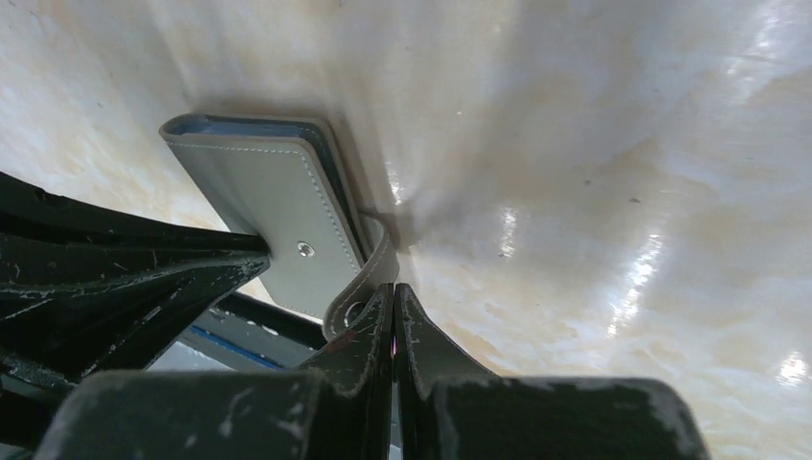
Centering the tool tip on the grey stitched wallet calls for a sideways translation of 4.6 cm left.
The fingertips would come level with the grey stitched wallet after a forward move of 3.1 cm.
